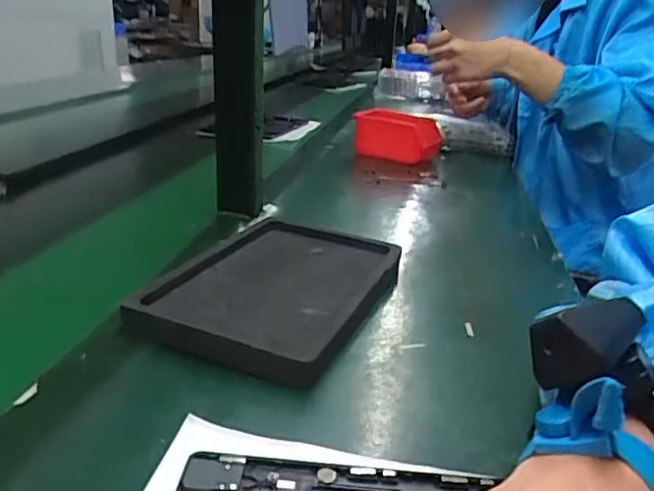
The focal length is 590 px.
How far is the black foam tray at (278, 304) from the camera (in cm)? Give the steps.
Endpoints: (122, 322), (400, 247)
Physical size: about 25.3 cm
Apparent size = sqrt((400 - 122)^2 + (322 - 247)^2) = 288 px
Depth = focal length * physical size / apparent size = 590 * 25.3 / 288 = 51.8 cm
